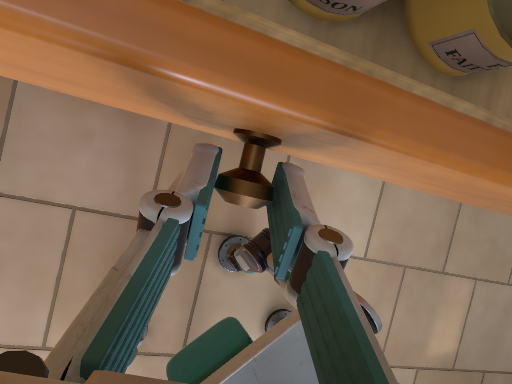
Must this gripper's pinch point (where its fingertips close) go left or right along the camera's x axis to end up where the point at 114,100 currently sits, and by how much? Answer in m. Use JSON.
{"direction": "left", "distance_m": 0.058}

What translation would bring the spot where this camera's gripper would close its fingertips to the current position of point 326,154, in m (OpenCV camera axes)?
(0.039, -0.019, 0.013)

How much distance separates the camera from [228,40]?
9.9cm

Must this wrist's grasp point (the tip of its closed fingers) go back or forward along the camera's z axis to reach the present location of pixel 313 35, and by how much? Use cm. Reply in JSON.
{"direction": "forward", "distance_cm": 5.0}

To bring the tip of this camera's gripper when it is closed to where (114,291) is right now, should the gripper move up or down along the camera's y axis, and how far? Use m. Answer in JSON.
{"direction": "down", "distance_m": 0.022}

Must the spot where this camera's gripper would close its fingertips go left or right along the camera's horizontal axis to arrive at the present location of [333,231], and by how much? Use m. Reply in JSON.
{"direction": "right", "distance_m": 0.032}

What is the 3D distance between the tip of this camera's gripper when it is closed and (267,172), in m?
0.869

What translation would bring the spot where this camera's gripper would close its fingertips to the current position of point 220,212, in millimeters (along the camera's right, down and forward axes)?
(-87, 52, 834)

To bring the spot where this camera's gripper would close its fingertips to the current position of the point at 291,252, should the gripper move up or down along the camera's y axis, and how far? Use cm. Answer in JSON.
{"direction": "down", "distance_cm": 2.1}

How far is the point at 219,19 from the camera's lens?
0.098 metres

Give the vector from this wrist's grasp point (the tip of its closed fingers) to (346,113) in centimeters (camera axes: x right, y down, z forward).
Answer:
(3.2, -2.4, -5.9)

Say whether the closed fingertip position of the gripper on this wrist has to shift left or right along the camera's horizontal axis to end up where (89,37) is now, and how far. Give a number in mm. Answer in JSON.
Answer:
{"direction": "left", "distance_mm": 32}

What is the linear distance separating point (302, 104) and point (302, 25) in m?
0.132

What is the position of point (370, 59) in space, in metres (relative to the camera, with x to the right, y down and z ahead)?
(0.070, -0.081, 0.237)

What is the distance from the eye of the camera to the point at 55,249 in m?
0.880

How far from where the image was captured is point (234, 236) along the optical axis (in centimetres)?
101.1

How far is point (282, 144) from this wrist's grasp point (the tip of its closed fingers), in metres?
0.034

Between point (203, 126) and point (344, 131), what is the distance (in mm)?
95

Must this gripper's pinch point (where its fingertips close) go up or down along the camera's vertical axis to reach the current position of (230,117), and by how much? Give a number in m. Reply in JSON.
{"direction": "up", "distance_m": 0.027}

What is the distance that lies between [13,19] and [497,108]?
0.982 ft
